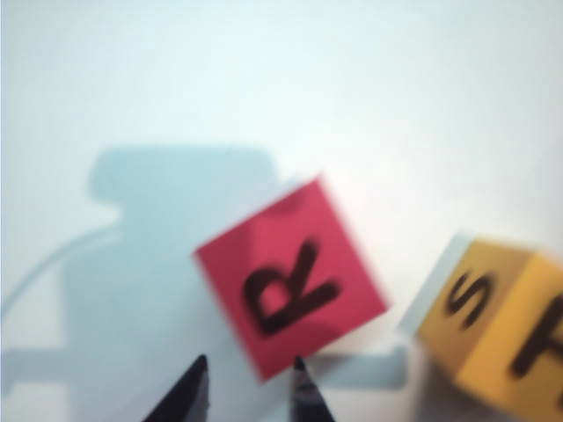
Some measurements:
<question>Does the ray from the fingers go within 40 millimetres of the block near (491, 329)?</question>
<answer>No.</answer>
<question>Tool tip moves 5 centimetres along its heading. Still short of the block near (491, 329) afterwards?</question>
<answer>No.</answer>
